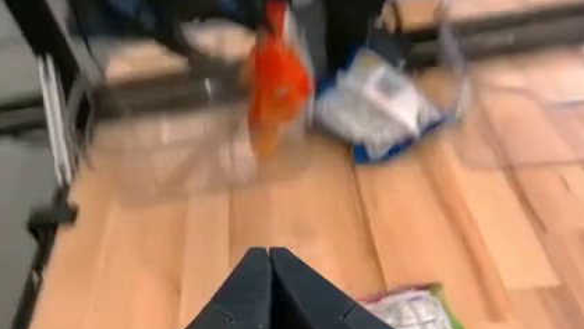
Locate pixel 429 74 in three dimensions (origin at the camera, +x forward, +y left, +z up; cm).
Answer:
(59.7, -16.9, 11.1)

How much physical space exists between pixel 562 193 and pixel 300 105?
258 mm

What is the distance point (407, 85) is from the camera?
1.681 feet

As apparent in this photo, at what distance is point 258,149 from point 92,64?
270 millimetres

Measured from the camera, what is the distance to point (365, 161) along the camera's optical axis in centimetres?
49.9

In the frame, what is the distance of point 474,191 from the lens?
0.464 m

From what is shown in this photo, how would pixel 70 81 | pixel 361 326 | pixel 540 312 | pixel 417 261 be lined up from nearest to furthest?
pixel 361 326 < pixel 540 312 < pixel 417 261 < pixel 70 81

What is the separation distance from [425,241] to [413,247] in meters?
0.013

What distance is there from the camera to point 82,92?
560mm

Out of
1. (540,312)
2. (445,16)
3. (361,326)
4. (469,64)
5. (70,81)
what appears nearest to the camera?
(361,326)

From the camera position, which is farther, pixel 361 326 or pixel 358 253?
pixel 358 253

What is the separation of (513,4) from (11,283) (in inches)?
60.87

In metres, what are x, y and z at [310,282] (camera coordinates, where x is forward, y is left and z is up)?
(0.085, -0.003, -0.022)

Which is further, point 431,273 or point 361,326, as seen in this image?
point 431,273

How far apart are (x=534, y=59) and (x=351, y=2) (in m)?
0.238

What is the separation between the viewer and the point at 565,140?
500 mm

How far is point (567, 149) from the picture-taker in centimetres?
49.1

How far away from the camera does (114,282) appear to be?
1.383 ft

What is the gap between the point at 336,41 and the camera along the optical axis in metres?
0.572

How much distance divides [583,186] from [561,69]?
18.3cm

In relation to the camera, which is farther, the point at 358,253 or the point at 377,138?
the point at 377,138

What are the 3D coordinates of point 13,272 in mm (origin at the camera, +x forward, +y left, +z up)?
(1403, 949, -367)

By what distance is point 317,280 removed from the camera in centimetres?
8.7
